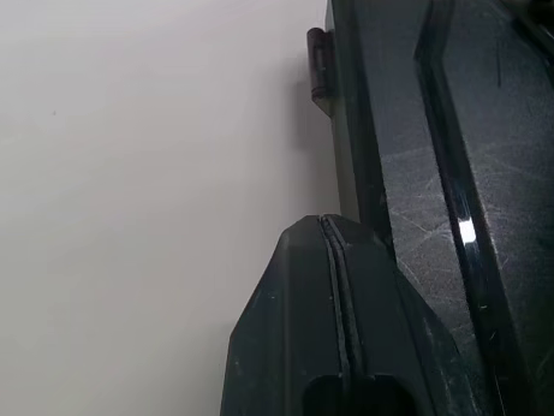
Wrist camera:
Prompt: Find the distance between the lid seen at <494, 180> and pixel <512, 265>. No need to be exact. Don't use digits.
Response: two centimetres

Prompt: So how far away from us is pixel <395, 322> in this picture? No need to be exact. Don't use digits.
Response: six centimetres

Prompt: Distance from pixel <395, 322> to pixel <502, 37>? No need to be exact. Don't use digits.
Response: nine centimetres

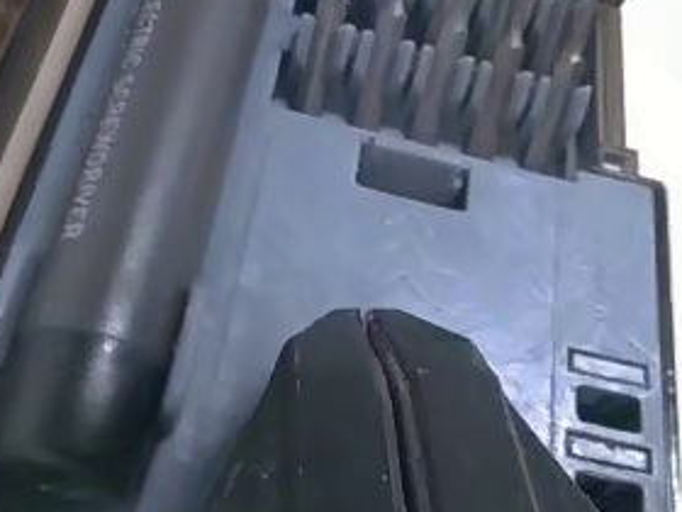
Prompt: Find the distance between the dark cylindrical driver handle seen at <164, 142> and pixel <371, 25>. No need to be exact. Don't use digits.
Response: four centimetres

Prompt: So how far away from us is pixel <580, 284> in this picture? No need to be exact. Don't use digits.
Response: eleven centimetres

Prompt: Distance from pixel <636, 335> to pixel <461, 293>? No need to be exact. Don't use digits.
Response: two centimetres

